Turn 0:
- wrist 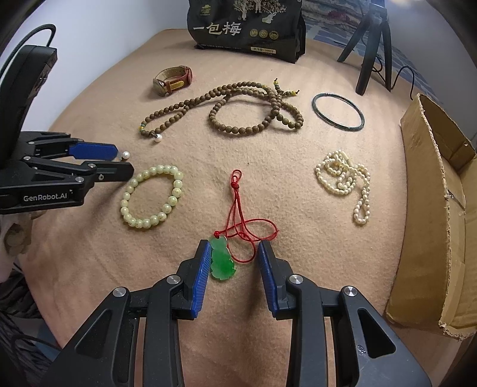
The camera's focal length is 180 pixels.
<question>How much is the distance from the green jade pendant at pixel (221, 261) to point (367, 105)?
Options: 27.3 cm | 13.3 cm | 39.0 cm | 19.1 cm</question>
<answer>27.3 cm</answer>
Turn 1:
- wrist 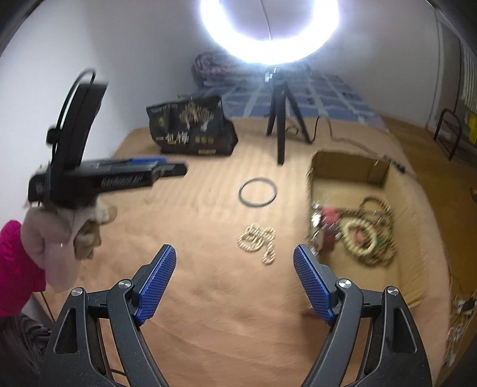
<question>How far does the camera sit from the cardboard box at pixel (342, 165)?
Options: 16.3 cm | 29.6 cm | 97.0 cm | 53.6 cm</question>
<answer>29.6 cm</answer>
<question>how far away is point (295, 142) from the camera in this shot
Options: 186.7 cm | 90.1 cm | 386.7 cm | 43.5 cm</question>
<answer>43.5 cm</answer>
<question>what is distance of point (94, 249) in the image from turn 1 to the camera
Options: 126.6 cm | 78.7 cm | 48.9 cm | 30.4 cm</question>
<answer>30.4 cm</answer>
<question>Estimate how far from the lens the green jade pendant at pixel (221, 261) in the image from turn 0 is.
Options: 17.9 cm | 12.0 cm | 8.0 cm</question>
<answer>12.0 cm</answer>
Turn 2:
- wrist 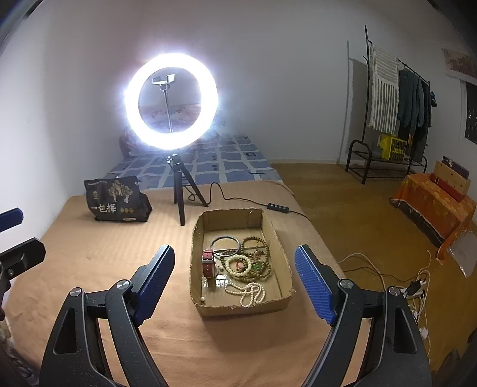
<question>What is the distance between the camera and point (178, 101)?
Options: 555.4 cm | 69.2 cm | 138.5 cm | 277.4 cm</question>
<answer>138.5 cm</answer>
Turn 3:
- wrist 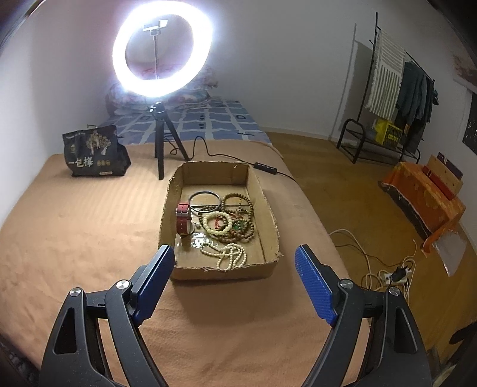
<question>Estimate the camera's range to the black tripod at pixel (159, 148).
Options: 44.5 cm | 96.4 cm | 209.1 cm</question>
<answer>44.5 cm</answer>
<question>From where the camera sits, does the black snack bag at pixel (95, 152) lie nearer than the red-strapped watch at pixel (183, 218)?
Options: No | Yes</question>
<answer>No</answer>
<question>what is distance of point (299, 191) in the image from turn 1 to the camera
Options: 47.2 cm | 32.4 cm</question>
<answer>32.4 cm</answer>
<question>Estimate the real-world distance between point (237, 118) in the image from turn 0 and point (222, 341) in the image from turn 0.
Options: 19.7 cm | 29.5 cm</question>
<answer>19.7 cm</answer>
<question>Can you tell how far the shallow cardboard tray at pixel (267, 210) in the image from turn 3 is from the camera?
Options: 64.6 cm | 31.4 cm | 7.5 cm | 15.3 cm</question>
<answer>31.4 cm</answer>
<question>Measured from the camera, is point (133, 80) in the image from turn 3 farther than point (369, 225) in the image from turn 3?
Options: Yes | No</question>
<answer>No</answer>
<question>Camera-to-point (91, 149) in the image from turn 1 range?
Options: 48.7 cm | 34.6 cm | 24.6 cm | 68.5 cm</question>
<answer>48.7 cm</answer>
